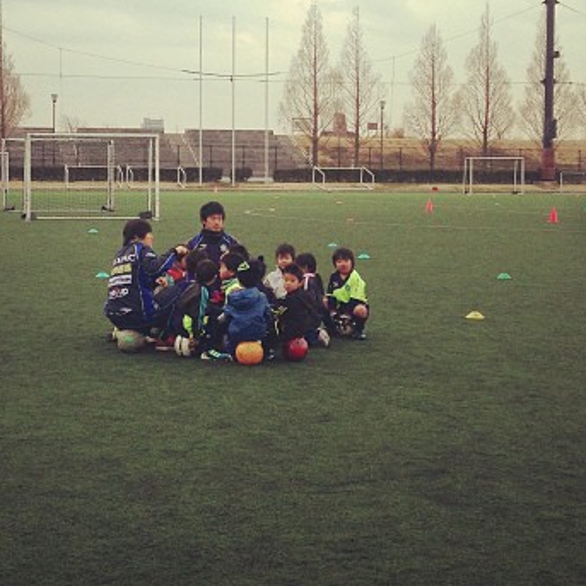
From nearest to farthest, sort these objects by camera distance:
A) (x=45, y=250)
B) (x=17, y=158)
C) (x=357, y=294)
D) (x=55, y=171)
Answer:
(x=357, y=294) < (x=45, y=250) < (x=55, y=171) < (x=17, y=158)

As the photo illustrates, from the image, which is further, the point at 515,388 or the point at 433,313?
the point at 433,313

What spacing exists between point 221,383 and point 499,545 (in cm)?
371

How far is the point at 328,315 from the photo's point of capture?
1044cm

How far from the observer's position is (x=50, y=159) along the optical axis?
6909cm

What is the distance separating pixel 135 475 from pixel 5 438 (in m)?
1.17

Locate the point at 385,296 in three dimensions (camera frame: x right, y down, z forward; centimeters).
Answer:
(113, 4, 1369)

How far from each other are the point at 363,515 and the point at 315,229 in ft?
65.5

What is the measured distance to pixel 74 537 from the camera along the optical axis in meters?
5.02

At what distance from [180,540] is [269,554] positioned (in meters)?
0.43

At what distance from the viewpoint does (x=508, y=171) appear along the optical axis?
234 ft

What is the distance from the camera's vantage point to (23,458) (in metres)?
6.27

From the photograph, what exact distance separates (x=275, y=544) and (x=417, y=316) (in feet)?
23.6

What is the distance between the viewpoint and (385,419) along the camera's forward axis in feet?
24.1

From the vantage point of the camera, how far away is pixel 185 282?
9503 mm

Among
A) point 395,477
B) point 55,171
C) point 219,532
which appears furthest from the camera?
point 55,171

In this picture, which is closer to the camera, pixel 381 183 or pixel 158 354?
pixel 158 354

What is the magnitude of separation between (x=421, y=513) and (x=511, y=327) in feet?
20.1

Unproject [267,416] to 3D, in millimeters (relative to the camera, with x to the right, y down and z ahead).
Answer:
(-171, 806, 7388)

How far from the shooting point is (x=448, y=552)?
493 centimetres

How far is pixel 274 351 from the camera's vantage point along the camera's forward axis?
955 centimetres

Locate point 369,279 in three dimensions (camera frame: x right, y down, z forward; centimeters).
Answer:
(107, -20, 1559)

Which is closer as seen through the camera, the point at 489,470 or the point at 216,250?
the point at 489,470
